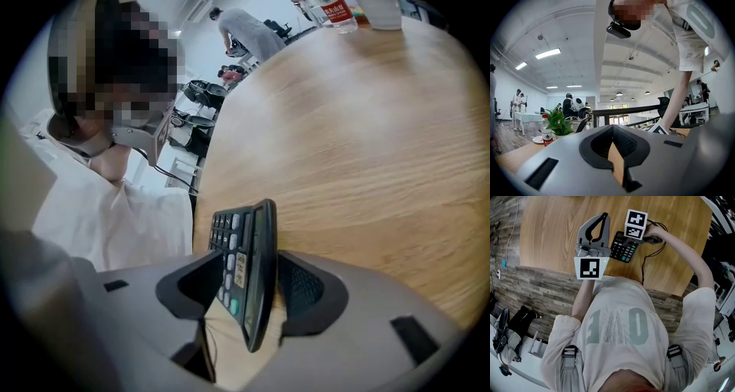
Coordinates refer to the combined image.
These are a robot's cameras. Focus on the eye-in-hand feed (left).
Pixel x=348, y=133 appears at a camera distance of 83 mm.
